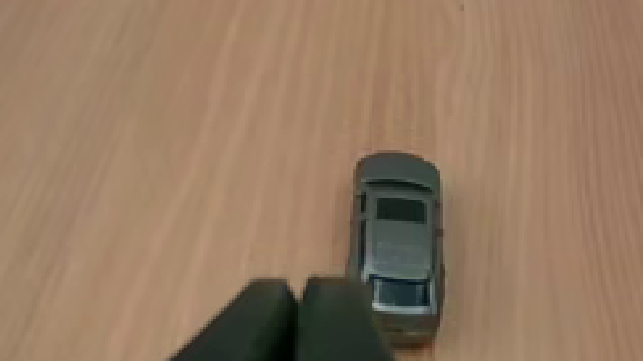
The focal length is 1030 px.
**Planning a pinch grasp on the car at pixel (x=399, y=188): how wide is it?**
Looks like 0.024 m.

